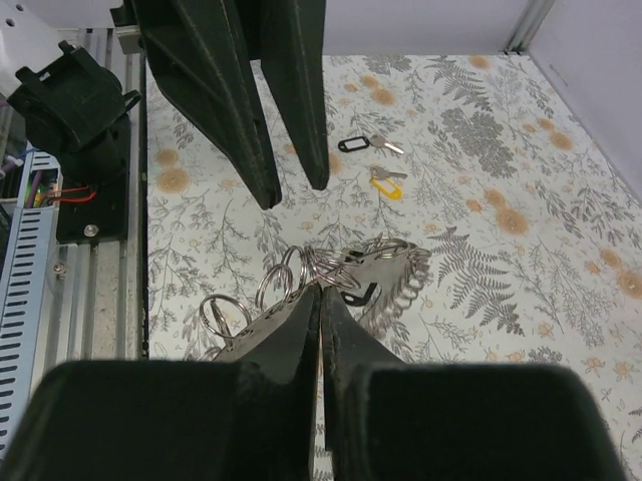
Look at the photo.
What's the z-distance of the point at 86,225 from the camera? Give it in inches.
That's 17 inches.

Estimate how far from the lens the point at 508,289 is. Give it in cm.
It's about 48 centimetres away.

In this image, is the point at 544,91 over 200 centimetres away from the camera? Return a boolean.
False

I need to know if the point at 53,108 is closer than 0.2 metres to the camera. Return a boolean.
False

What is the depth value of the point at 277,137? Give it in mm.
Maybe 550 millimetres.

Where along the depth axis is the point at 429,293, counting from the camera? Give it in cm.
I'd estimate 46 centimetres.

